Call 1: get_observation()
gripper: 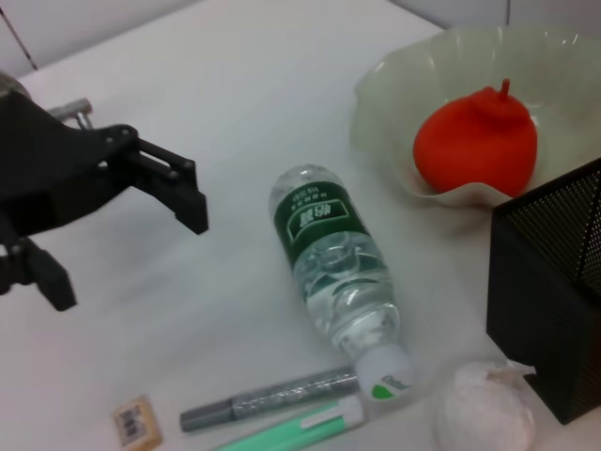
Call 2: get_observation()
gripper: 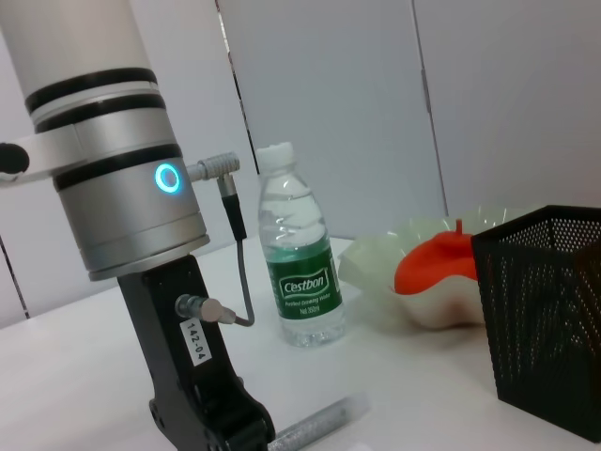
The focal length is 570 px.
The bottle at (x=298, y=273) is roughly 2.3 in across.
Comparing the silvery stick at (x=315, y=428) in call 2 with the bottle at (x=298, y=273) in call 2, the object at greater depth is the bottle.
